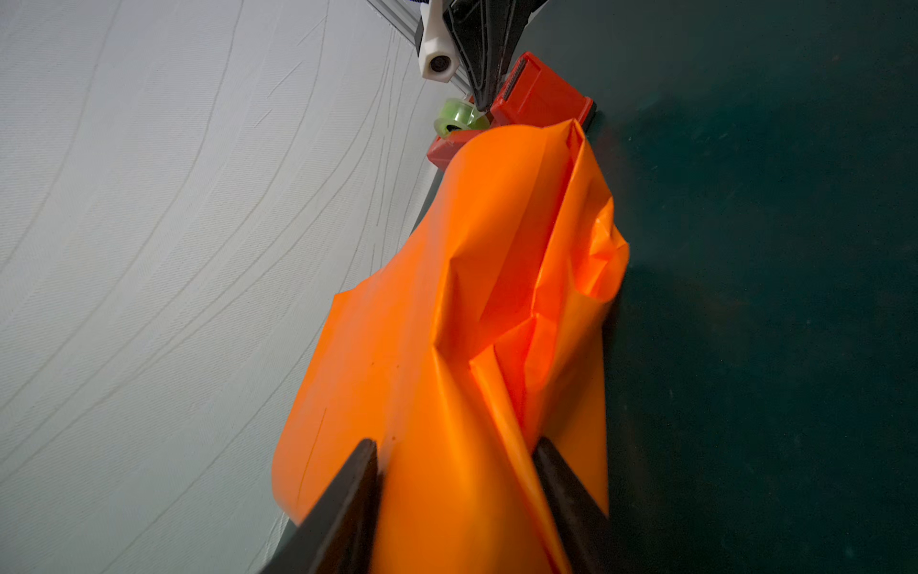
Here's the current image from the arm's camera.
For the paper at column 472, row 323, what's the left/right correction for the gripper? Right by 4 millimetres.
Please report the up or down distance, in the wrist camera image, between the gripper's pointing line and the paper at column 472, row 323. Up by 45 millimetres.
